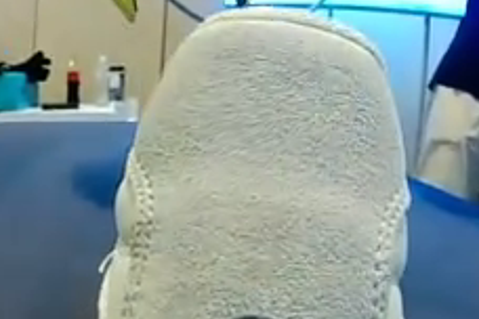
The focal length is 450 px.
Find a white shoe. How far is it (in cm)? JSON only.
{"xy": [261, 204], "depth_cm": 6.1}
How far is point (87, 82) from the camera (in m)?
2.191
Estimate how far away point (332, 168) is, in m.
0.063
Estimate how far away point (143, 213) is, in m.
0.067
